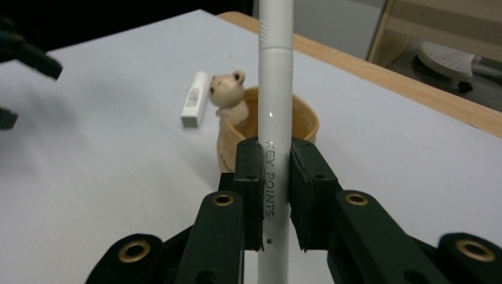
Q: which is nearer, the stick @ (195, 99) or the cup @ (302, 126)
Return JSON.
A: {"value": "cup"}
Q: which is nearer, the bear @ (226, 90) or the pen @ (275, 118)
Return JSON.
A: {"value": "pen"}
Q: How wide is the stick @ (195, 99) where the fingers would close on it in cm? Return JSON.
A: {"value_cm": 2.2}
